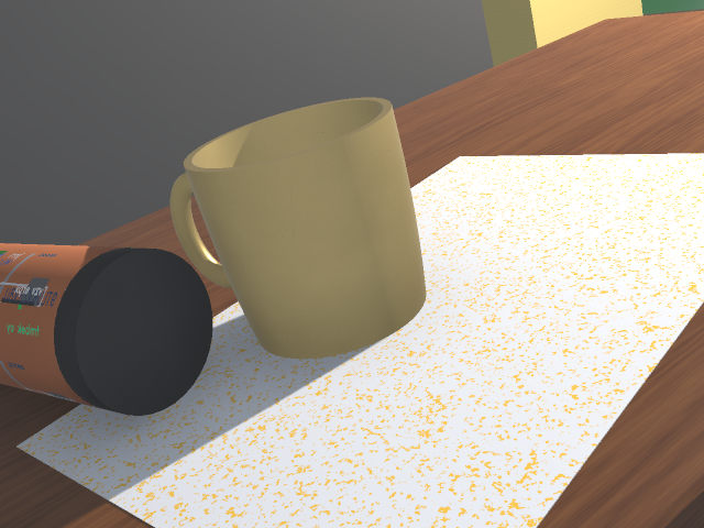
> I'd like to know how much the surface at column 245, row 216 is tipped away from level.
89°
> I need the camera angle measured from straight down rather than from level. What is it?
68°
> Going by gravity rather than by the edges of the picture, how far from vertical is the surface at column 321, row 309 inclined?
5°
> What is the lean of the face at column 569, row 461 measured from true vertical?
90°
